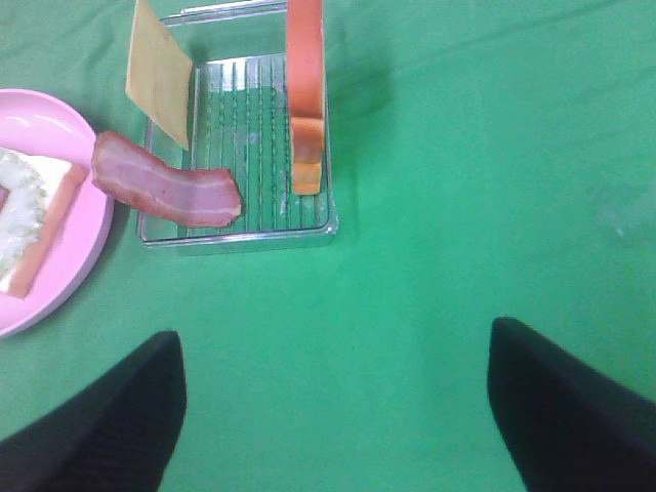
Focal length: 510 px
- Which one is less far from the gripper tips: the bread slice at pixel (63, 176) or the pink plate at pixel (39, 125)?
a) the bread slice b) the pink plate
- a
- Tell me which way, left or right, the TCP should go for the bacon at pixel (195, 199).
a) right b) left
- b
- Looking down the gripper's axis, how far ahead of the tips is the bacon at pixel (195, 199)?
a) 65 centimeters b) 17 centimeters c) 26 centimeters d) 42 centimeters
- c
